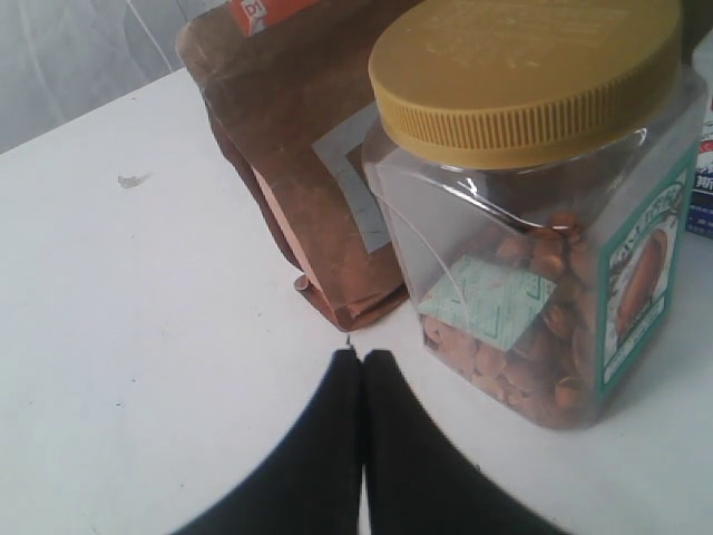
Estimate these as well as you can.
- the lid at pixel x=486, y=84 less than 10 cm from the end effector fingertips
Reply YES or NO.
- YES
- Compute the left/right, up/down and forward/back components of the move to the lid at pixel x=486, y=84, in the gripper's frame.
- 3.2 cm right, then 6.0 cm up, then 4.8 cm forward
